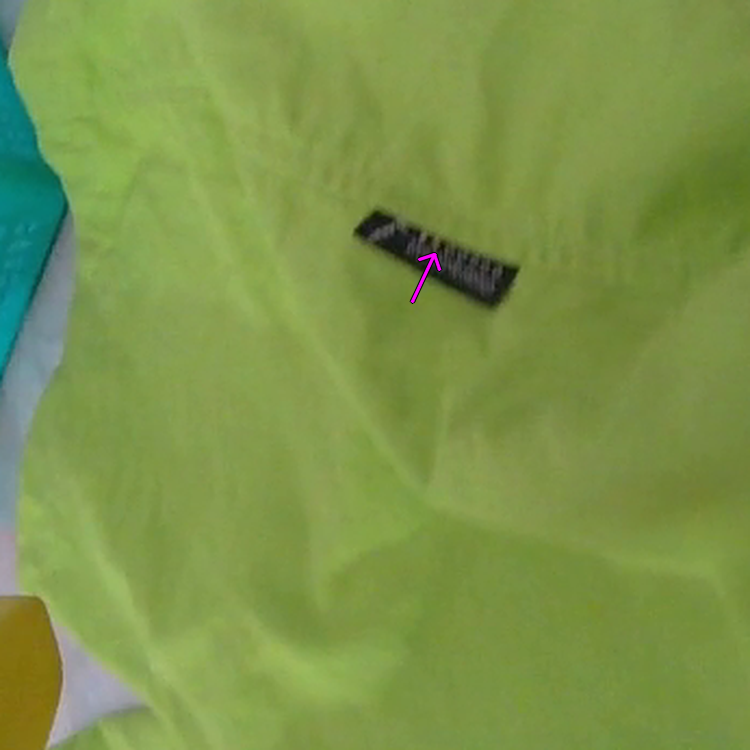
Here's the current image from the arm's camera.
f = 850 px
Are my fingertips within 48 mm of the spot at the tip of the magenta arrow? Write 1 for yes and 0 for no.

0

